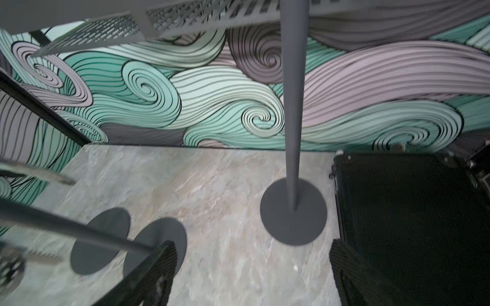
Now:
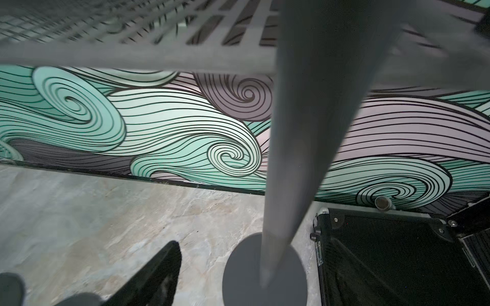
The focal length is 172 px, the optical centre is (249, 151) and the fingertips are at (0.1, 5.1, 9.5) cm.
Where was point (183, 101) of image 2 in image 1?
[223, 74]
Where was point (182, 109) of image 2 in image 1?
[222, 81]
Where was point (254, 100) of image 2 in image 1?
[276, 64]
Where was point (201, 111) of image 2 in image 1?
[236, 81]
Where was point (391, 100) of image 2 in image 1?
[388, 46]
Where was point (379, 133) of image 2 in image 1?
[383, 79]
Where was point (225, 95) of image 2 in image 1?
[254, 64]
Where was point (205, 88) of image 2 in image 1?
[239, 60]
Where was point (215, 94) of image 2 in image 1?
[246, 64]
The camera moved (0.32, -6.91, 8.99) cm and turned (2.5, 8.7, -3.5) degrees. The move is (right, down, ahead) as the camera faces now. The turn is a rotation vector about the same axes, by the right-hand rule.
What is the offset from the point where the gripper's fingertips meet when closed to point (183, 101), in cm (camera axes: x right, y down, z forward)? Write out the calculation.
In image 1: (223, 74)
Lens distortion: small, but non-square pixels can throw off triangulation
Depth ≈ 28.2 cm
Right of the camera ≈ -10.8 cm
Down from the camera ≈ -7.6 cm
Offset = (right, down, depth) - fingertips = (-10.8, -7.6, 28.2) - (0.1, 5.1, 9.5) = (-10.9, -12.7, 18.7) cm
Between the fingers? no
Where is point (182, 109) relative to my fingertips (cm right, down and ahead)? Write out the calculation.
In image 1: (222, 81)
Lens distortion: small, but non-square pixels can throw off triangulation
Depth ≈ 29.3 cm
Right of the camera ≈ -11.4 cm
Down from the camera ≈ -6.6 cm
Offset = (right, down, depth) - fingertips = (-11.4, -6.6, 29.3) - (0.1, 5.1, 9.5) = (-11.5, -11.7, 19.8) cm
Between the fingers? no
